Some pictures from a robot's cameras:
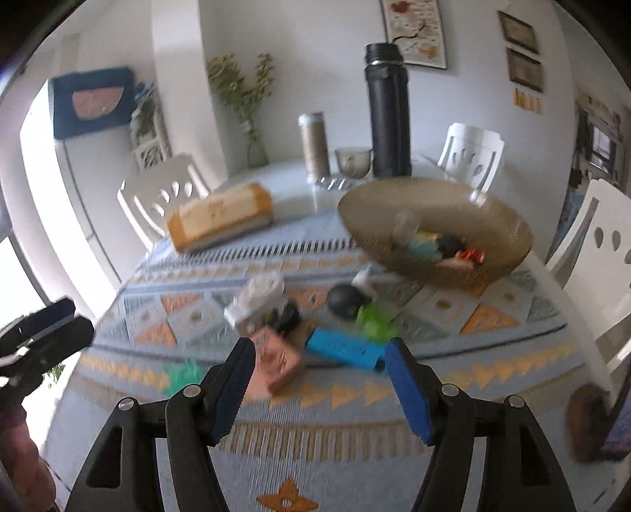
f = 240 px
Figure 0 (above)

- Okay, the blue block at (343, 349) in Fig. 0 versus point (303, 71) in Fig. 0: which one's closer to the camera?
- the blue block at (343, 349) in Fig. 0
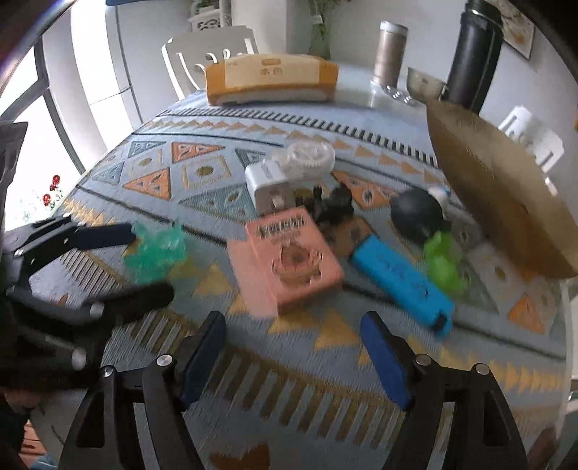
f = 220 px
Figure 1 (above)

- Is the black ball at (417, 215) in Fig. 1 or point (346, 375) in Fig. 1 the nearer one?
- point (346, 375) in Fig. 1
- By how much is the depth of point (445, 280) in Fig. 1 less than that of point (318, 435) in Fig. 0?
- 4.3 centimeters
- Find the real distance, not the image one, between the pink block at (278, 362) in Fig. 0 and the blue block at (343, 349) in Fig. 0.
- 5.8 centimeters
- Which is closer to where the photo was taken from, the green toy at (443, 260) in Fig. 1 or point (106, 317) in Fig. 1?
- point (106, 317) in Fig. 1
